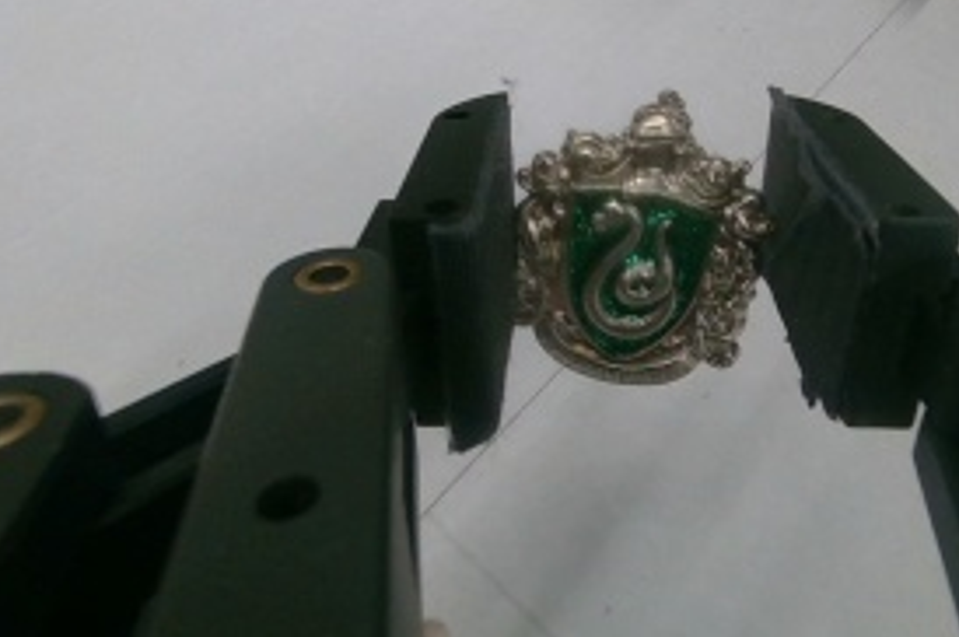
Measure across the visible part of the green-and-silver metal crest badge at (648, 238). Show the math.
Real size ≈ 3.0 cm
Edges: (519, 238), (761, 238)
Apparent size = 761 - 519 = 242 px
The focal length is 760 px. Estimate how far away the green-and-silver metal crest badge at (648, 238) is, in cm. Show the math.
Depth = focal length × real size / apparent size = 760 × 3.0 / 242 = 9.4 cm
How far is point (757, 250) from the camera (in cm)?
9.5
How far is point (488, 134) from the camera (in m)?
0.097
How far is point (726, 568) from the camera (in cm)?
15.0
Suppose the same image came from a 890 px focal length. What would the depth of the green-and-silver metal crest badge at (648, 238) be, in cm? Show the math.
Depth = focal length × real size / apparent size = 890 × 3.0 / 242 = 11.0 cm
